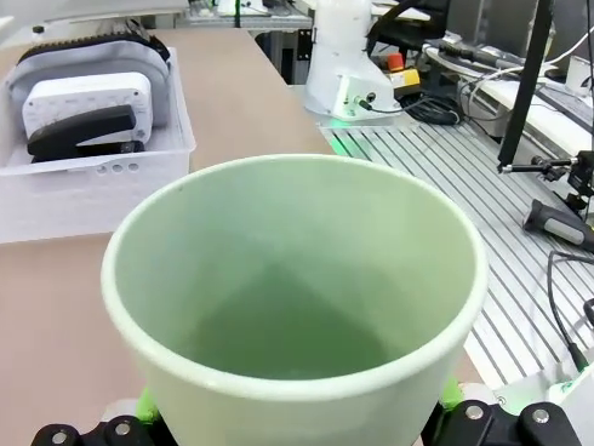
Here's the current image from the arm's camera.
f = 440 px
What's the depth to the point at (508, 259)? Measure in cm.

58.6 cm

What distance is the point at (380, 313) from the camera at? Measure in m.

0.136 m

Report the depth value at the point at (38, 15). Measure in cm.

281.1 cm

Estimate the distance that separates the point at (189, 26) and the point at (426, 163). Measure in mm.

1396 mm

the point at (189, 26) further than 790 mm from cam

Yes

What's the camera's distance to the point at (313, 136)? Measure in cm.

50.5 cm

